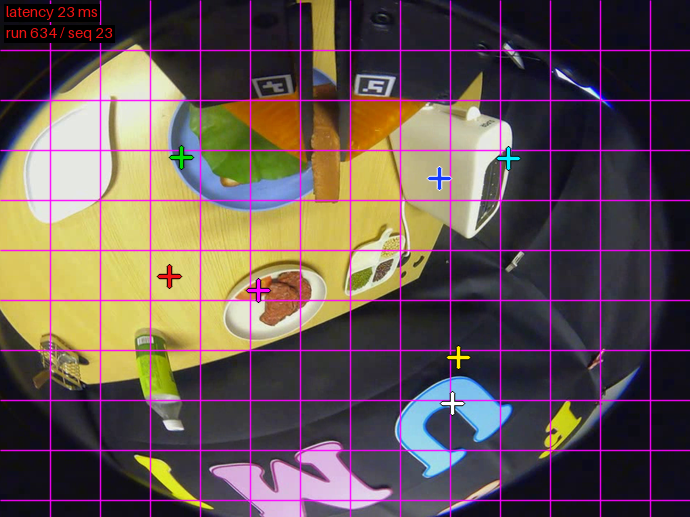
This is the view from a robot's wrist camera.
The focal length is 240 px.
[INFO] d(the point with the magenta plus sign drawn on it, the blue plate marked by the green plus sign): 10.5 inches
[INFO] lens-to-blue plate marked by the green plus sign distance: 6.6 inches
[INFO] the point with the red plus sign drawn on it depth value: 10.4 inches
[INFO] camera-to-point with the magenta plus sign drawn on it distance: 14.6 inches
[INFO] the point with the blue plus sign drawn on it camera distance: 11.3 inches
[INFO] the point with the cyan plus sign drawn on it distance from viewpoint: 10.4 inches
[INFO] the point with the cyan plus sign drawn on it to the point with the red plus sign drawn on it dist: 21.2 inches
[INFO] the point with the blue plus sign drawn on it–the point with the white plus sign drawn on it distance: 24.0 inches
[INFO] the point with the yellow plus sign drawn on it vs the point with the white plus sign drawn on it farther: The point with the yellow plus sign drawn on it
